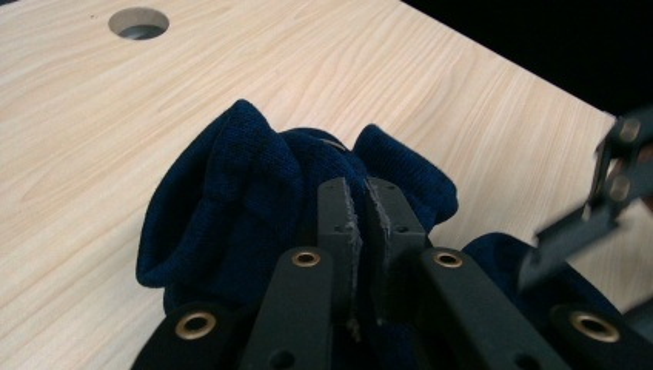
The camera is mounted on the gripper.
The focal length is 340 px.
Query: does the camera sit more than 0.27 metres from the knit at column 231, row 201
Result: no
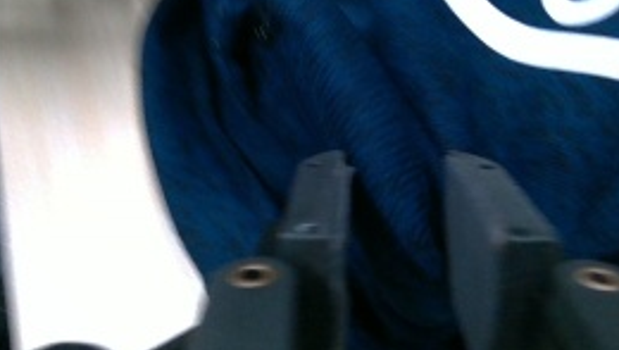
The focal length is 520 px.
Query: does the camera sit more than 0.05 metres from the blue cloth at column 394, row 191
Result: yes
